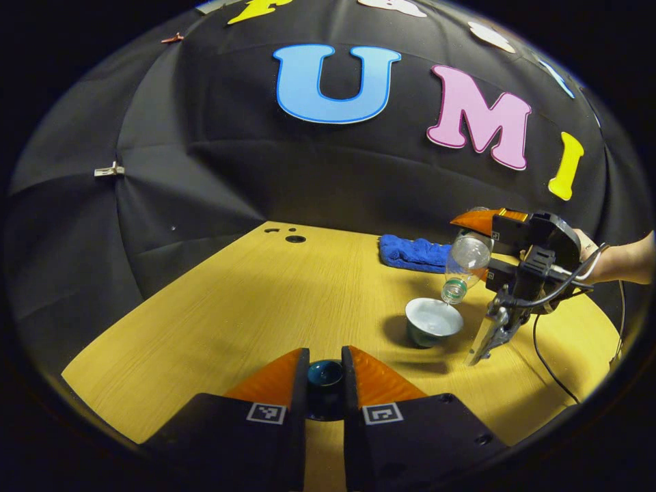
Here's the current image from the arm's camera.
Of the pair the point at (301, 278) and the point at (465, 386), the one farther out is the point at (301, 278).
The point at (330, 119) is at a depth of 0.46 metres.
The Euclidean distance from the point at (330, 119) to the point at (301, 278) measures 0.43 metres.
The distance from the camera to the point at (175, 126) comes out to 0.44 metres.
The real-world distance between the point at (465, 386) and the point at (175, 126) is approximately 0.89 metres.
